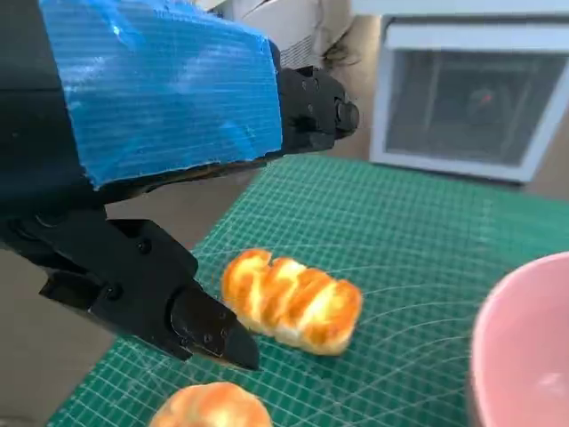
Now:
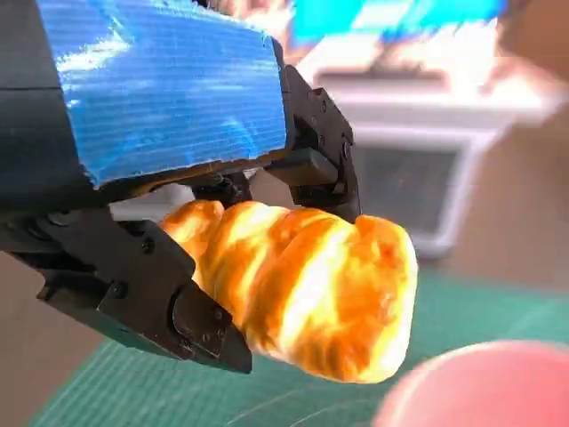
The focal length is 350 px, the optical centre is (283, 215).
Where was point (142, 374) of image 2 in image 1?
hidden
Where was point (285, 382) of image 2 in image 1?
[361, 285]
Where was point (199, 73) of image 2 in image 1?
moved
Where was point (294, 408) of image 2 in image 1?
[370, 306]
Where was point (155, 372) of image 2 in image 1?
hidden
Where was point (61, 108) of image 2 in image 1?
on the gripper
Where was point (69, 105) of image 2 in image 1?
on the gripper
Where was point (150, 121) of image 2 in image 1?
on the gripper
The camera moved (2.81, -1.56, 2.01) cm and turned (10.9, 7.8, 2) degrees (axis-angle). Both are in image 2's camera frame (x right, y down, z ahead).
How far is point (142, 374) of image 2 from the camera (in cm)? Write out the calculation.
Same point in image 1: hidden, so can't triangulate
Depth ≈ 28.4 cm
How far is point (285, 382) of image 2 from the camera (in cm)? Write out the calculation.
Same point in image 1: (361, 285)
Lens distortion: small
Corrected for the turn = (361, 285) rotated by (-10.9, -7.8, -2) degrees = (319, 353)
Parallax in x = 319 - 285 = 34 px
Pixels from centre = 319 - 283 = 36 px
Depth = (focal length × move right - pixels from centre × move ahead) / parallax = (350 × 2.81 - 36 × 2.01) / 34 = (983.5 - 72.36) / 34 = 911.14 / 34 = 26.8 cm
